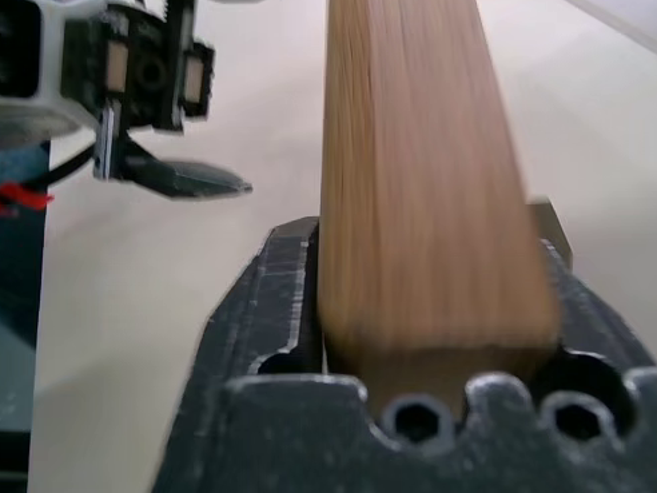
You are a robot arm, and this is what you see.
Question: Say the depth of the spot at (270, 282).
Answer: 7.1 cm, roughly.

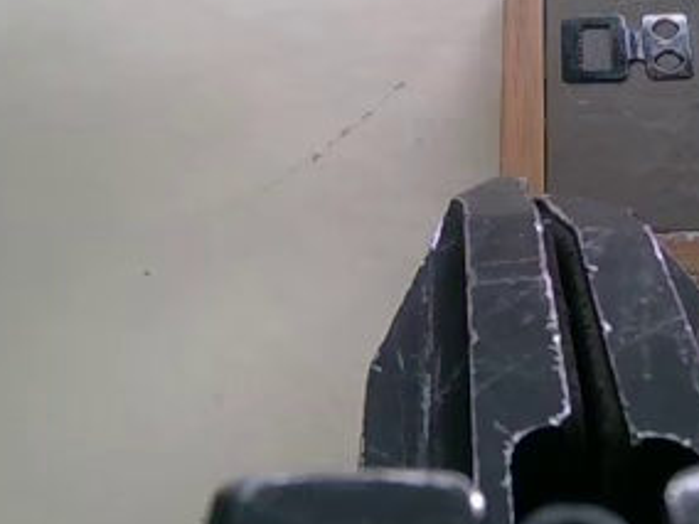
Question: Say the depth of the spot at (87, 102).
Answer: 24.2 cm, roughly.

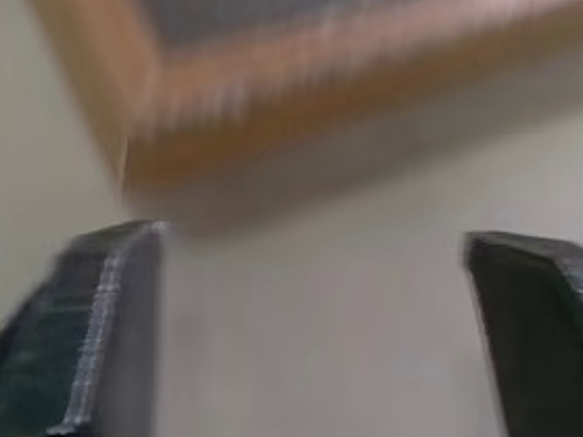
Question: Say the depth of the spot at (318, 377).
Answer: 12.2 cm, roughly.

